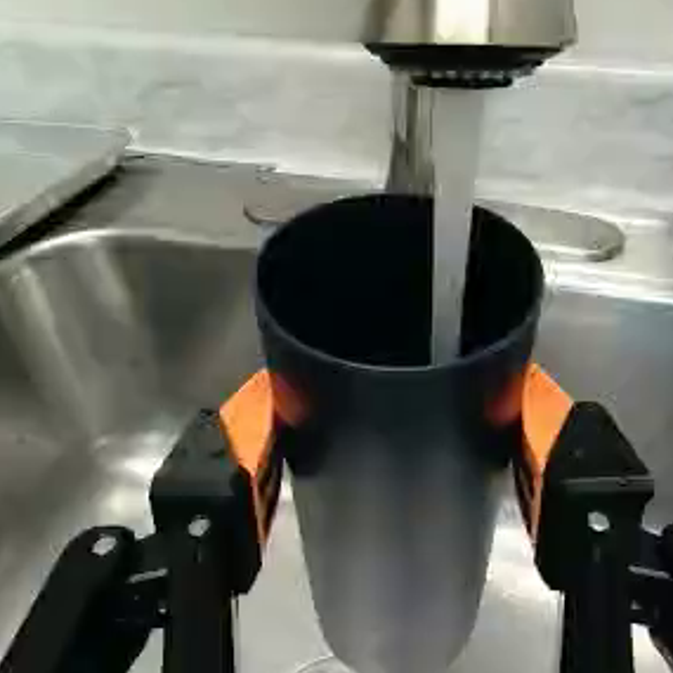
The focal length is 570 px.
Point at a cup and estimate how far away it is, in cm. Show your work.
Pixel: (336, 284)
Endpoints: (337, 655), (413, 196)
Size in pixels = sqrt((413 - 337)^2 + (655 - 196)^2) = 465 px
Physical size: about 16.0 cm
Depth = focal length * physical size / size in pixels = 570 * 16.0 / 465 = 19.6 cm
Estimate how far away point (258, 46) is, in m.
0.439
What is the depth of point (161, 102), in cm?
47.1
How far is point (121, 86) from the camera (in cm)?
47.1
